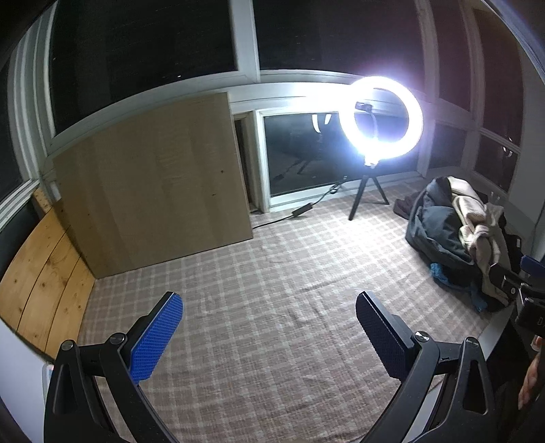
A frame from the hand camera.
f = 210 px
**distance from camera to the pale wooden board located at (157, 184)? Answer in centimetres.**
Around 46.4 cm.

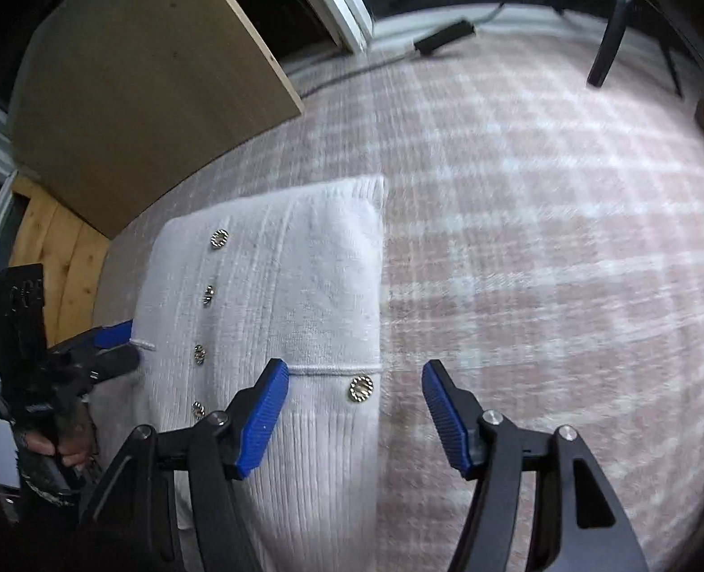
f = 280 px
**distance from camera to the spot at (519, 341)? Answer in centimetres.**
Around 13.1 cm.

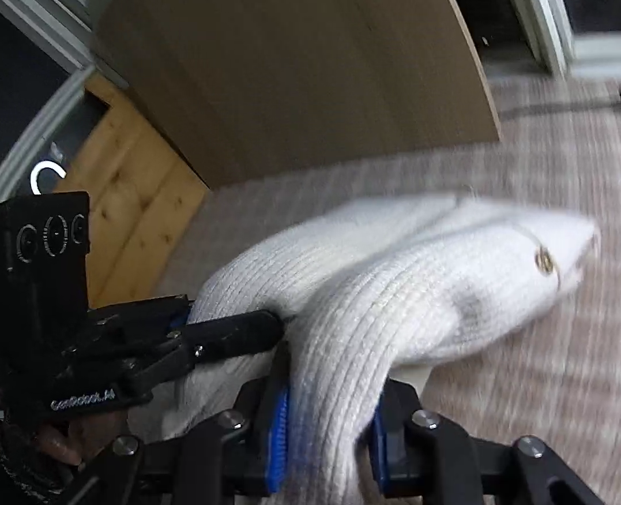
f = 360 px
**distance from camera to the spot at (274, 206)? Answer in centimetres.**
Around 50.7 cm.

